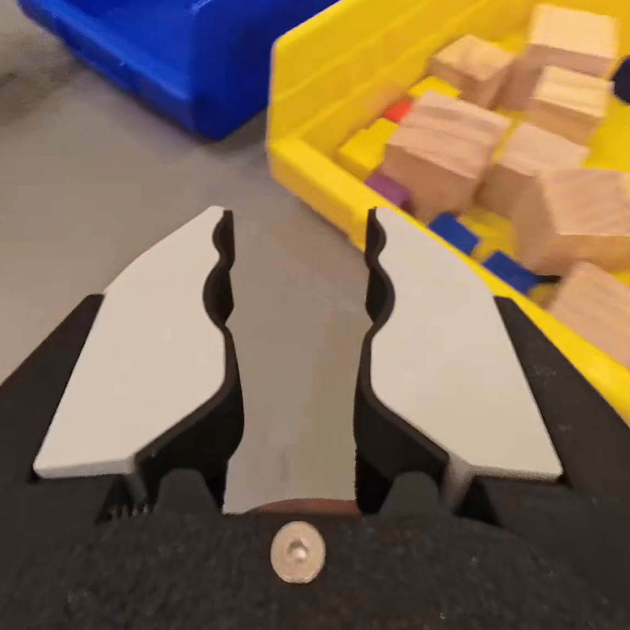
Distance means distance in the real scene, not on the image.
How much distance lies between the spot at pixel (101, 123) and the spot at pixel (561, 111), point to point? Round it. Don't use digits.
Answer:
Thirty centimetres.
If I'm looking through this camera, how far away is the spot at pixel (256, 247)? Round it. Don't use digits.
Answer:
Twenty-six centimetres.
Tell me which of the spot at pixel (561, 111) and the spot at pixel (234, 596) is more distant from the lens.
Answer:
The spot at pixel (561, 111).
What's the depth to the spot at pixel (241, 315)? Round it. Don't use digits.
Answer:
Twenty-four centimetres.
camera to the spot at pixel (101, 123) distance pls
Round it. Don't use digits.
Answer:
Thirty centimetres.
